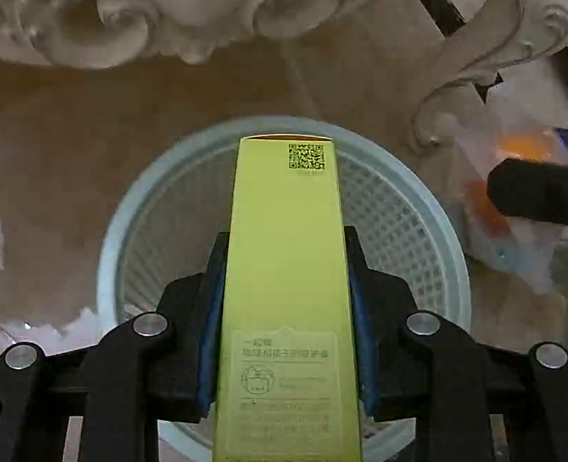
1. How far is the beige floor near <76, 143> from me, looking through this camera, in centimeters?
49.3cm
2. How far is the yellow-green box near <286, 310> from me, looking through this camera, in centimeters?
9.0cm
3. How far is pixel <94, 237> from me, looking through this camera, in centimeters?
47.0cm
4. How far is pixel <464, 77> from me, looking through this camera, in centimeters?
45.2cm
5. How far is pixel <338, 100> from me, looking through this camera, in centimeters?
61.1cm
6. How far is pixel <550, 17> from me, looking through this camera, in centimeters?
32.9cm
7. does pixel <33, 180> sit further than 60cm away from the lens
no
